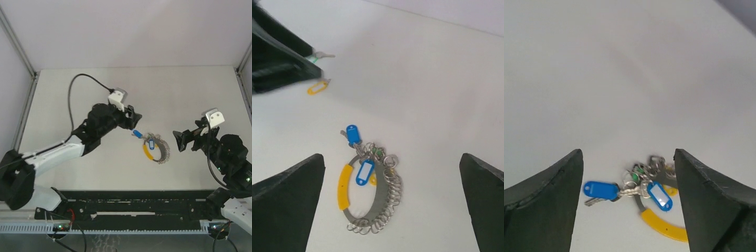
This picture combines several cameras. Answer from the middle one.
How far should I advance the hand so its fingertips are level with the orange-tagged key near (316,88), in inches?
13.3 in.
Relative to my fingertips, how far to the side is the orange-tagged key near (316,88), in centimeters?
17.6 cm to the left.
